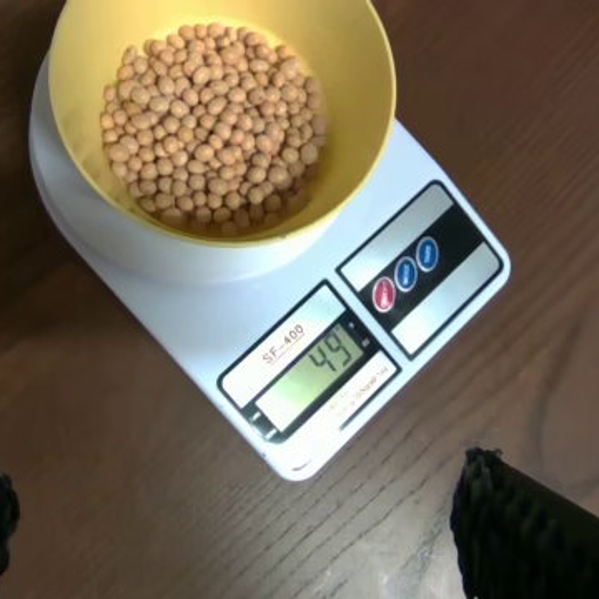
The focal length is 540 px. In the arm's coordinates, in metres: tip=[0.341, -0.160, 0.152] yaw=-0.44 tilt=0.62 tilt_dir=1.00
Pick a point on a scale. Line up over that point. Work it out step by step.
Scale: at (433, 290)
Spot straight below the gripper: (202, 426)
Offset right in the image ≈ 0.106 m
Offset up in the image ≈ 0.063 m
Image right, in the arm's axes = (cos(yaw), sin(yaw)) = (cos(-0.44), sin(-0.44)) = (0.905, -0.426)
Image up, in the arm's axes = (-sin(yaw), cos(yaw)) = (0.426, 0.905)
Move = offset right × image right + offset up × image up = 0.106 × (0.905, -0.426) + 0.063 × (0.426, 0.905) = (0.123, 0.012) m
Target = tip + move = (0.341, -0.160) + (0.123, 0.012) = (0.464, -0.148) m
Distance to move = √(0.123² + 0.012²) = 0.124 m
Lined up already (within 0.02 m)? 0.124 ≥ 0.02, so no
